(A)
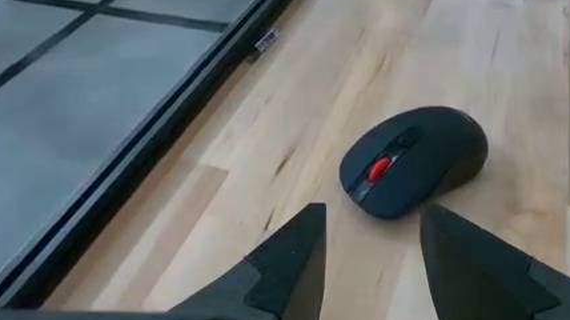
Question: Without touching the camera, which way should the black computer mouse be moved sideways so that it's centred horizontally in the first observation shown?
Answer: left

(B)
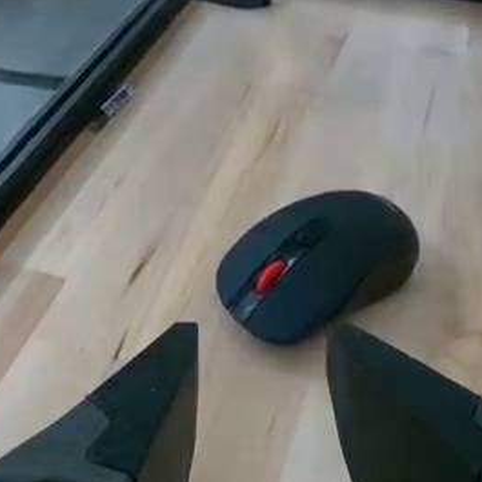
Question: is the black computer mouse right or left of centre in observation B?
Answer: right

